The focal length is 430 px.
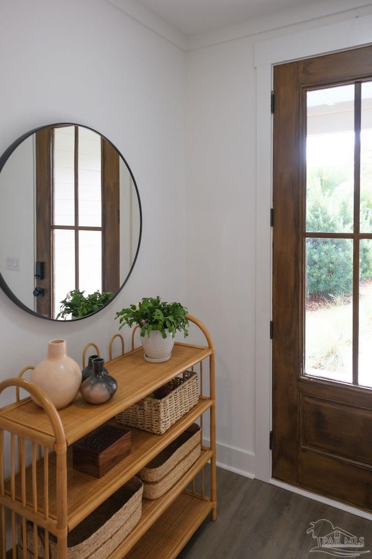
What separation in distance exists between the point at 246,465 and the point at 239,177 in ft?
5.27

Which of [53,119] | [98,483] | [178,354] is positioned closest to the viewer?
[98,483]

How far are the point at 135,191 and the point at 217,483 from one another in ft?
5.29

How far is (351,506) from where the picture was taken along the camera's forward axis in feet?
6.89

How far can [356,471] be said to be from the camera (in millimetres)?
2084

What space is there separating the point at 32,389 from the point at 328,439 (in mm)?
1576

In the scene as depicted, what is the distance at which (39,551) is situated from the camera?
133cm

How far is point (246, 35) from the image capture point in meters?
2.22

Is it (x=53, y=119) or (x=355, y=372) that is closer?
(x=53, y=119)

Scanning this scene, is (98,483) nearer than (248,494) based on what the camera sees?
Yes

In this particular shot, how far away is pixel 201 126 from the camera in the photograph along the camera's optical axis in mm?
2443

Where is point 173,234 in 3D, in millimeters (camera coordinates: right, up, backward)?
(-72, 255, -2445)

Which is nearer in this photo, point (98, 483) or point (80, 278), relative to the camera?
point (98, 483)

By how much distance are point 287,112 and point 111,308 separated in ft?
4.25

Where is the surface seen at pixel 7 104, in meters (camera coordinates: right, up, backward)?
(-0.61, 0.60, -1.45)

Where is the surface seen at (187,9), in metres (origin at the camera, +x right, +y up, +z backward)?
(0.01, 1.32, -2.09)

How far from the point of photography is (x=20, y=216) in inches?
58.9

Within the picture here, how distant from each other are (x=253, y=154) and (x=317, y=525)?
6.08 feet

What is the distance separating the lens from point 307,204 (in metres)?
2.12

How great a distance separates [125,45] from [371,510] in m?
2.50

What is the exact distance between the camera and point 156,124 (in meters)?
2.24

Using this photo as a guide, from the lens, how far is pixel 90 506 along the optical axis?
1269 millimetres

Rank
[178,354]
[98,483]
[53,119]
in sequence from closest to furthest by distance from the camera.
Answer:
[98,483]
[53,119]
[178,354]
